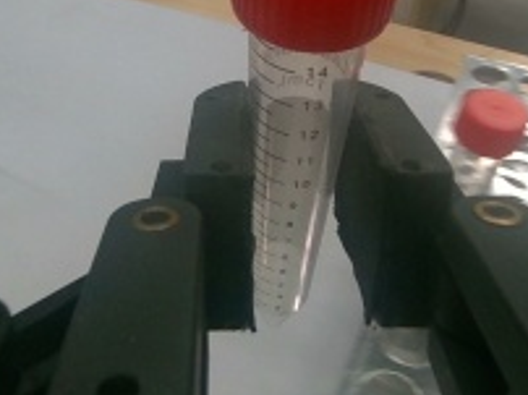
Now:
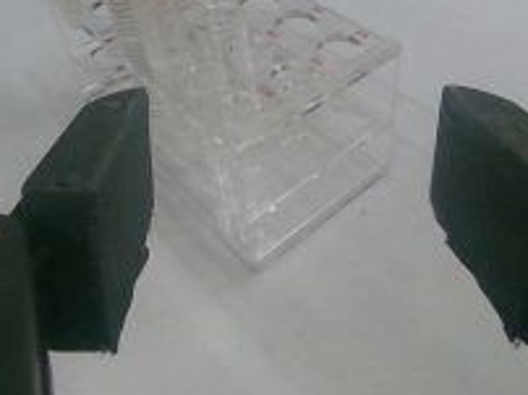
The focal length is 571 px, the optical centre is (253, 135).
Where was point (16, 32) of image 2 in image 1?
out of view
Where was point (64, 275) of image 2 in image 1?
on the gripper
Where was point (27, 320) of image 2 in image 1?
on the gripper
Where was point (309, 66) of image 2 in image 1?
out of view
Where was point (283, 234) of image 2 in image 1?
out of view
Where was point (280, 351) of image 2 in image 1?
out of view
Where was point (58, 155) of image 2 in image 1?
on the gripper
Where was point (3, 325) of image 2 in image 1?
on the gripper
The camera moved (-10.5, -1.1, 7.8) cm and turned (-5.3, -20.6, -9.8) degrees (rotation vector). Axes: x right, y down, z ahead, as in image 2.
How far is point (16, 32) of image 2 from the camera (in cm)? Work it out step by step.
In image 1: out of view, so can't triangulate
Estimated depth ≈ 37.4 cm
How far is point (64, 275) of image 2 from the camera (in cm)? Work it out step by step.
In image 1: it moves with the camera, so can't triangulate
Estimated depth ≈ 7.5 cm
